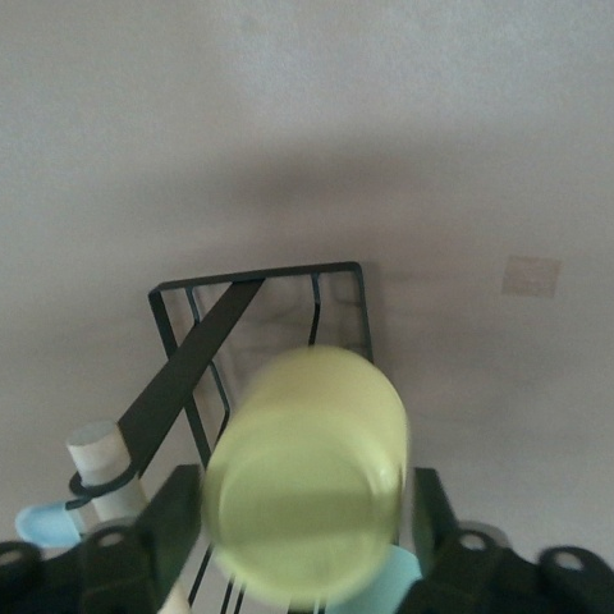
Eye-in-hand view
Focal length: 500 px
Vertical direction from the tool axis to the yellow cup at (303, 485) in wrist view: Up
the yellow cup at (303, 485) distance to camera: 5.3 in
